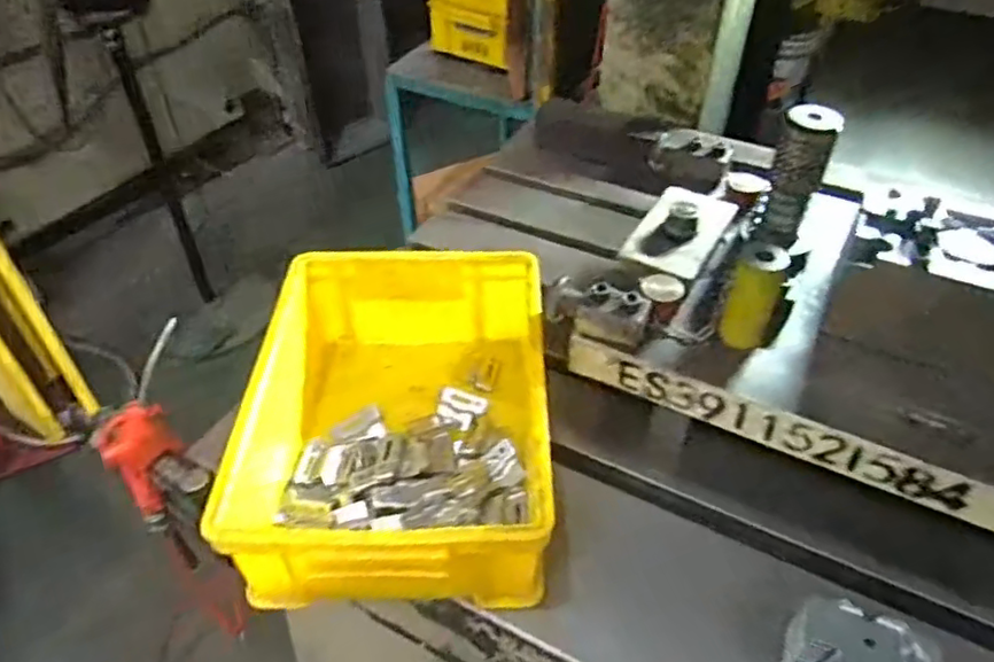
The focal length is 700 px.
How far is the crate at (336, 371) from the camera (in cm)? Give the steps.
Edge pixels: (378, 251), (378, 601)
Real size ≈ 33.7 cm
Size in the image = 601 - 251 = 350 px
Depth = focal length * real size / size in the image = 700 * 33.7 / 350 = 67.4 cm
